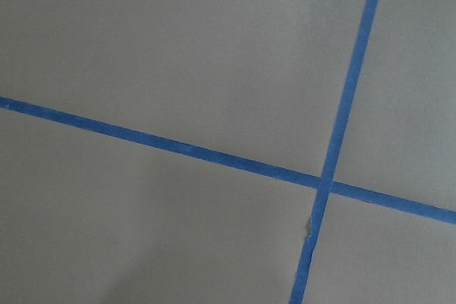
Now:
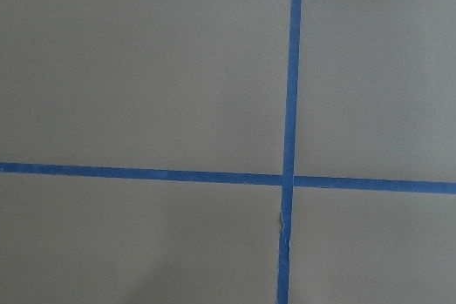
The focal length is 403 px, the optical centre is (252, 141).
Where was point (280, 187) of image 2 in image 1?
[314, 190]
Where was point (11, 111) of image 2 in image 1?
[27, 41]
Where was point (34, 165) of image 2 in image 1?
[44, 109]
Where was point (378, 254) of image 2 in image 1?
[408, 285]
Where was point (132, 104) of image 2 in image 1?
[166, 62]
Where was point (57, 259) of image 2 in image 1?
[54, 217]
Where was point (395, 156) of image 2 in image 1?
[450, 182]
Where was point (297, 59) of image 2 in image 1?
[364, 50]
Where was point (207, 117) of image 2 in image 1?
[248, 94]
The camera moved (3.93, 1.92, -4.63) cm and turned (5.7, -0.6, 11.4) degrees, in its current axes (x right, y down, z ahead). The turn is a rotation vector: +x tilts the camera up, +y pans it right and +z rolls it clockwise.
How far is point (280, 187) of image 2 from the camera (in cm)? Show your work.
Match in image 1: (314, 190)
Lens distortion: small
Corrected for the turn = (314, 190) rotated by (-5.7, 0.6, -11.4) degrees = (332, 217)
Parallax in x = 332 - 280 = 52 px
Pixels from centre = 332 - 252 = 80 px
Depth = (focal length · move right - pixels from centre · move ahead) / parallax = (403 · 3.93 - 80 · (-4.63)) / 52 = (1583.79 - (-370.4)) / 52 = 1954.19 / 52 = 37.6 cm
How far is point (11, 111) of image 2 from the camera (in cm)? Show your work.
Match in image 1: (27, 41)
Lens distortion: small
Corrected for the turn = (27, 41) rotated by (-5.7, 0.6, -11.4) degrees = (24, 128)
Parallax in y = 128 - 111 = 17 px
Pixels from centre = 128 - 141 = -13 px
Depth = (focal length · move down - pixels from centre · move ahead) / parallax = (403 · 1.92 - (-13) · (-4.63)) / 17 = (773.76 - 60.19) / 17 = 713.57 / 17 = 42.0 cm
